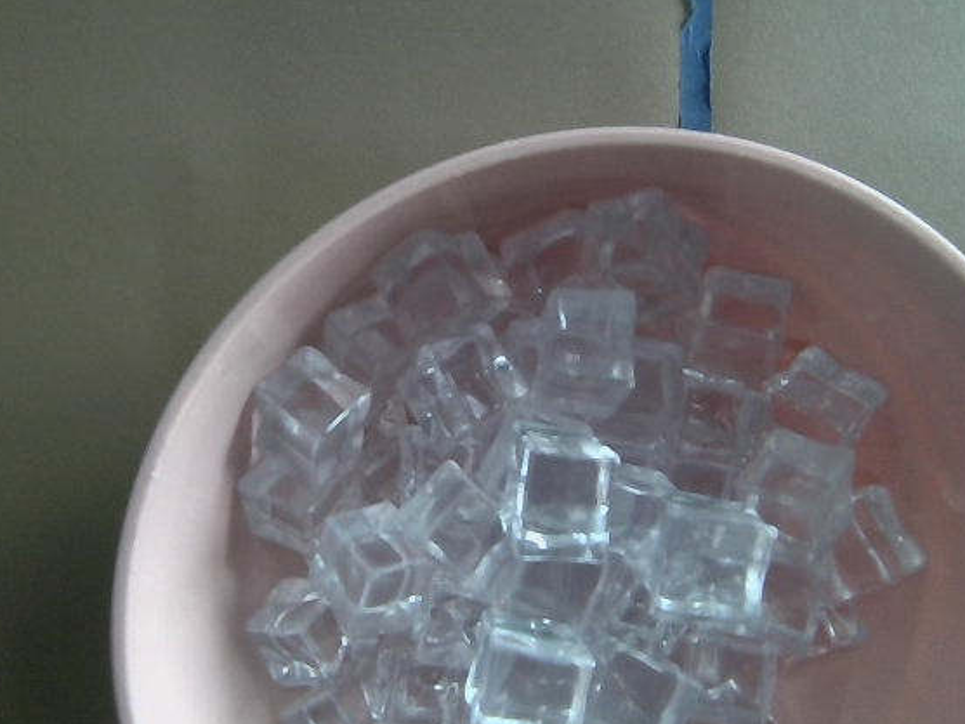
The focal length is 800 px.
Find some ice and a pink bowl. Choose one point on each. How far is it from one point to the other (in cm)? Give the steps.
Ice: at (295, 632), depth ≈ 19.9 cm
Pink bowl: at (889, 297), depth ≈ 17.9 cm
Offset across the image ≈ 15.9 cm
Depth offset = 19.9 - 17.9 = 2.0 cm
Distance = √(offset across the image² + depth offset²) = √(15.9² + 2.0²) = 16.0 cm
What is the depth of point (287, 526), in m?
0.202
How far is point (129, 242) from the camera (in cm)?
24.8
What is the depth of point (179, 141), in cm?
24.6
